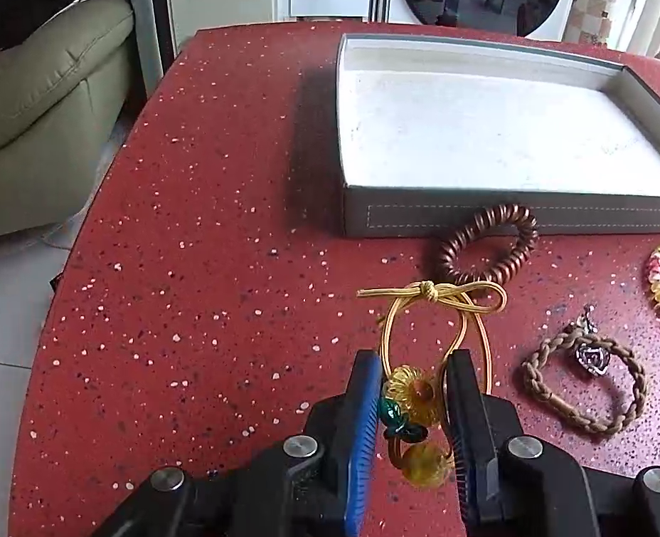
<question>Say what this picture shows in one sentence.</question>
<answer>A black two-jawed gripper is positioned around a gold cord bracelet on a red speckled table, with other bracelets and an open box nearby.</answer>
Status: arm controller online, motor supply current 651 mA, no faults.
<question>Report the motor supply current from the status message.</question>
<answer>651 mA</answer>
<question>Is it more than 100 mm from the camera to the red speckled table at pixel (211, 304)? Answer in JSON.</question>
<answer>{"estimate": true}</answer>
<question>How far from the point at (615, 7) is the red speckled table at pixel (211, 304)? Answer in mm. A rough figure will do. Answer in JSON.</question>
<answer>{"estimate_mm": 1630}</answer>
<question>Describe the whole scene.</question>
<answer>Several bracelets lie on a red speckled tabletop in front of an open, empty box with a white inside and dark sides. A black gripper reaches in from the bottom, with its jaws on either side of a gold cord bracelet with yellow and green beads. An olive-green padded seat and a pale floor are visible on the left.</answer>
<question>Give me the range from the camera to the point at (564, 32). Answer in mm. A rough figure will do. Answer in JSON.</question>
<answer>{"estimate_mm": 1148}</answer>
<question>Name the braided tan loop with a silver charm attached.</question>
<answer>It is a braided bracelet with a charm.</answer>
